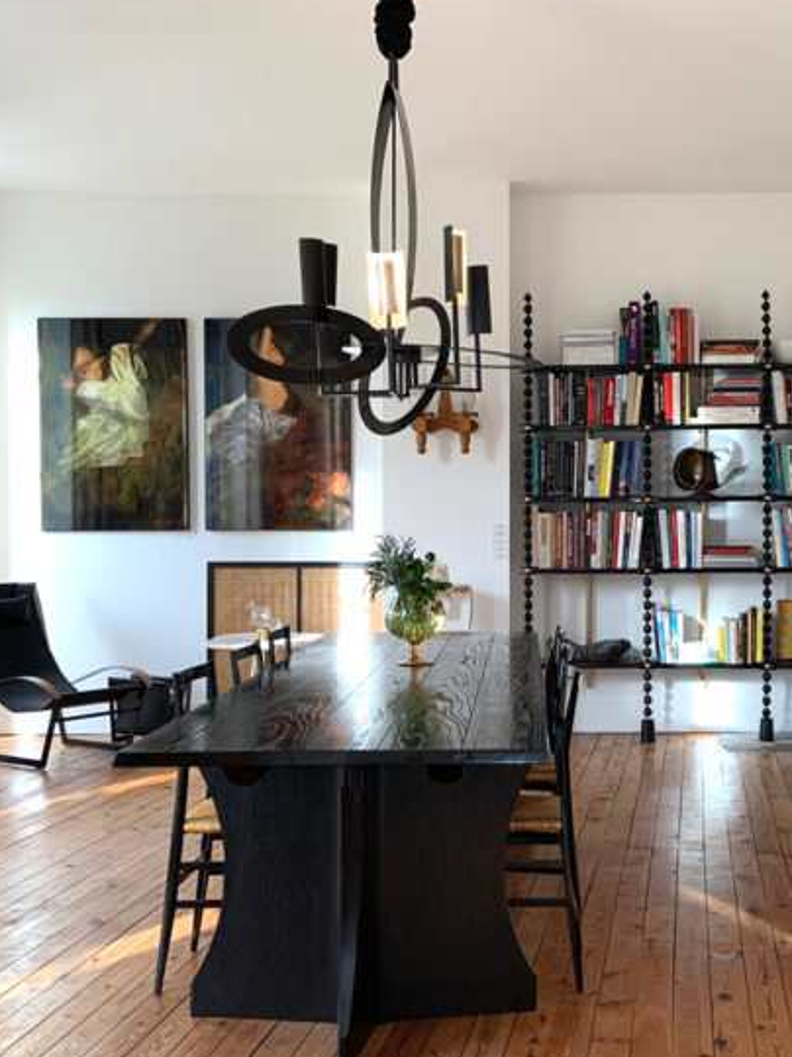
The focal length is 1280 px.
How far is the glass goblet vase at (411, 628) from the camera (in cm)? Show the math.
Edges: (413, 597), (413, 668)
Real size ≈ 24.8 cm
Size in pixels = 668 - 597 = 71 px
Distance from the camera = focal length × real size / size in pixels = 1280 × 24.8 / 71 = 447.1 cm
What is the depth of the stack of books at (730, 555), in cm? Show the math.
Edges: (702, 555), (758, 555)
Real size ≈ 31.9 cm
Size in pixels = 758 - 702 = 56 px
Distance from the camera = focal length × real size / size in pixels = 1280 × 31.9 / 56 = 729.1 cm
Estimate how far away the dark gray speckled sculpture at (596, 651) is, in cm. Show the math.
Edges: (570, 654), (631, 649)
Real size ≈ 34.5 cm
Size in pixels = √((631 - 570)² + (654 - 649)²) = 61 px
Distance from the camera = focal length × real size / size in pixels = 1280 × 34.5 / 61 = 723.9 cm
